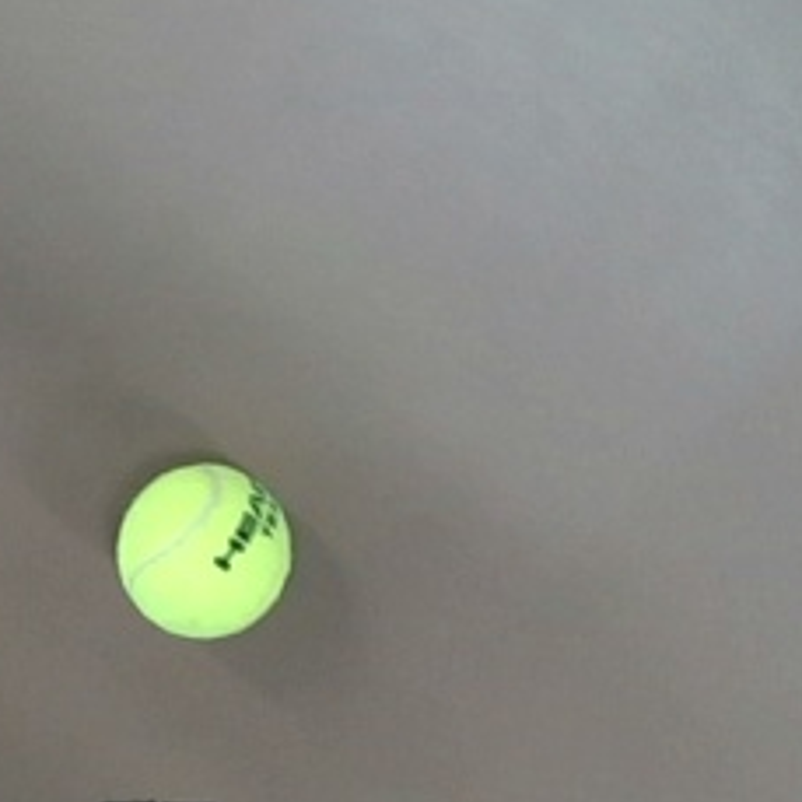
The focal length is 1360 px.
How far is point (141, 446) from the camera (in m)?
0.559
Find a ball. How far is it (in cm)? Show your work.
Position in the image: (201, 551)
Edge pixels: (117, 551), (292, 551)
Size in pixels = 292 - 117 = 175 px
Real size ~ 6.8 cm
Depth = focal length * real size / size in pixels = 1360 * 6.8 / 175 = 52.8 cm
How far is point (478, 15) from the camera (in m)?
0.517
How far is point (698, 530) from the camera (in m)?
0.545
